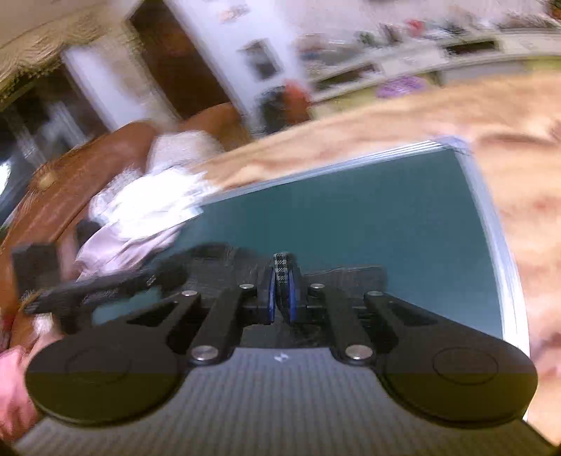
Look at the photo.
Is the spot at pixel (231, 305) set back farther from the camera than the spot at pixel (370, 88)? Yes or no?
Answer:
no
Is the spot at pixel (261, 415) set back farther from the camera than the spot at pixel (89, 267)? Yes or no?
Answer:
no
Is the spot at pixel (452, 135) set back farther from the camera than the spot at pixel (153, 167)? Yes or no?
Answer:
no
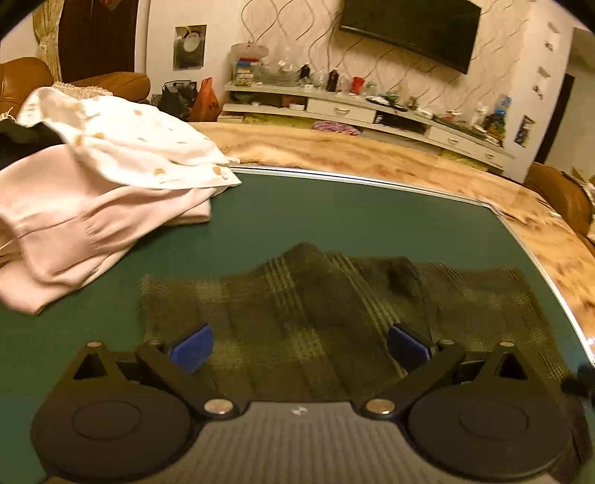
Is the spot at pixel (502, 348) set back farther from the camera than the spot at pixel (304, 49)? Yes or no?
Answer:
no
Is the spot at pixel (271, 66) set back farther from the camera than the spot at pixel (271, 151)? Yes or no?
Answer:
yes
Is the spot at pixel (431, 147) set back farther from the camera than the spot at pixel (229, 315)? Yes or no?
Answer:
yes
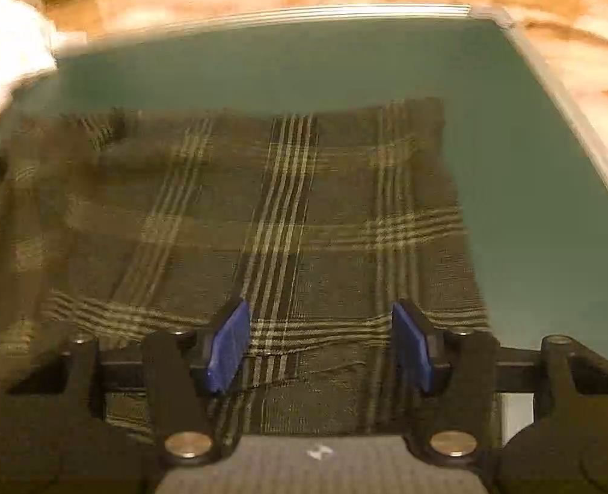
Is the spot at pixel (386, 290) set back farther from the camera than the spot at pixel (39, 478)? Yes or no?
Answer:
yes
Is the spot at pixel (324, 8) set back farther from the camera than the spot at pixel (332, 318)? Yes or no?
Answer:
yes
Is the spot at pixel (236, 156) set back farther from the camera than the spot at pixel (441, 91)? Yes or no?
Answer:
no
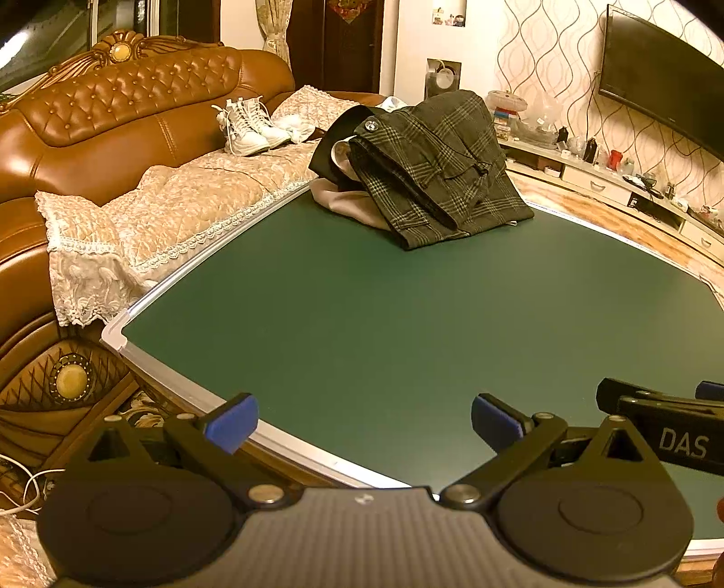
Is the spot at pixel (533, 319) set back farther from the camera than the spot at pixel (310, 369)? Yes or no?
Answer:
yes
Is the spot at pixel (337, 521) set back farther from the camera than the spot at pixel (415, 122)? Yes or no?
Answer:
no
Is the spot at pixel (469, 230) set back farther from the camera than the spot at pixel (301, 382)? Yes or no?
Answer:
yes
